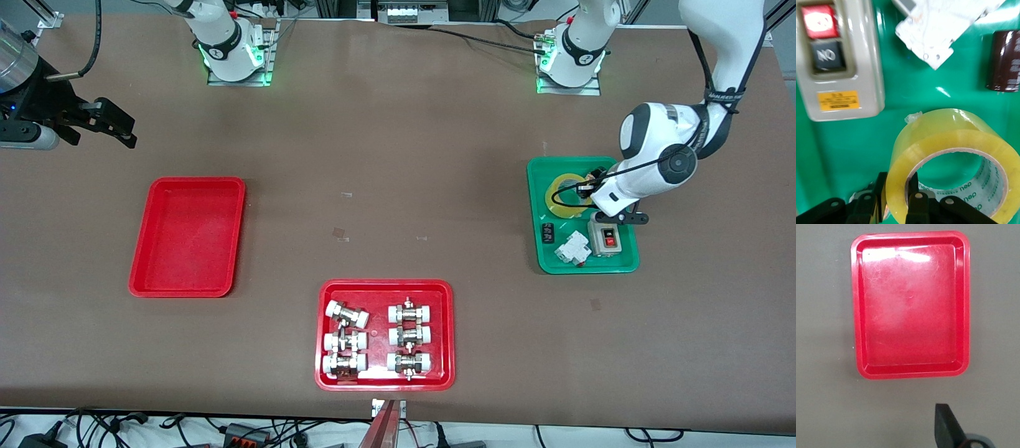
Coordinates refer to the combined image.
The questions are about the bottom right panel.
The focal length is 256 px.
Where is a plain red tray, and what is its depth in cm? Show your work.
Position in the image: (911, 308)
Edge pixels: (909, 232), (915, 378)
Span in pixels = sqrt((915 - 909)**2 + (378 - 232)**2) = 146 px
True span ~ 33.4 cm
Depth = focal length * true span / span in pixels = 256 * 33.4 / 146 = 58.6 cm
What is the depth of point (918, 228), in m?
0.586
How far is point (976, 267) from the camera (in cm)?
59.8
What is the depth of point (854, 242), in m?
0.561
